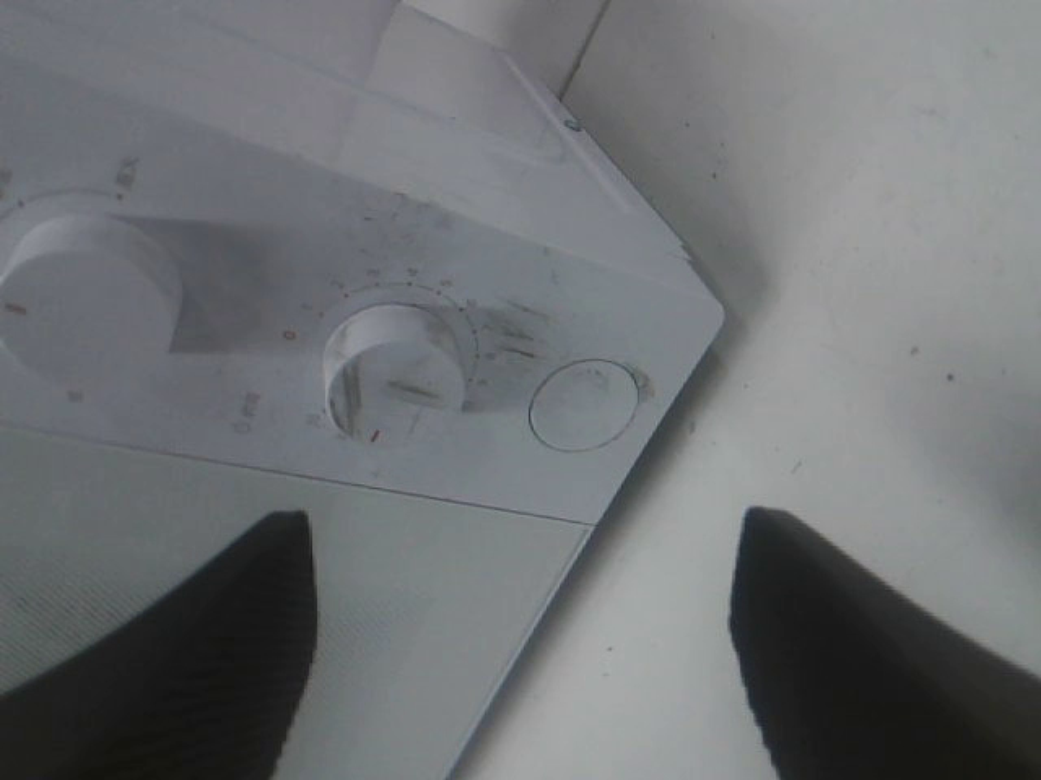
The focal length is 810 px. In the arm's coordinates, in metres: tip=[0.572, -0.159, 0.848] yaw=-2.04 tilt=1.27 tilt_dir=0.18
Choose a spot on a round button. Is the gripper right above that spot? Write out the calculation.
Round button: at (583, 407)
Going straight down, the gripper lands at: (998, 635)
Error right in the picture ≈ -0.084 m
Error up in the picture ≈ 0.077 m
Picture right, in the arm's axes = (cos(yaw), sin(yaw)) = (cos(-2.04), sin(-2.04)) = (-0.452, -0.892)
Picture up, in the arm's axes = (-sin(yaw), cos(yaw)) = (0.892, -0.452)
Move = error right × picture right + error up × picture up = -0.084 × (-0.452, -0.892) + 0.077 × (0.892, -0.452) = (0.107, 0.040) m
Goal = tip + move = (0.572, -0.159) + (0.107, 0.040) = (0.679, -0.119) m
Length of the move = √(0.107² + 0.040²) = 0.114 m
Lined up (within 0.02 m)? 0.114 ≥ 0.02, so no
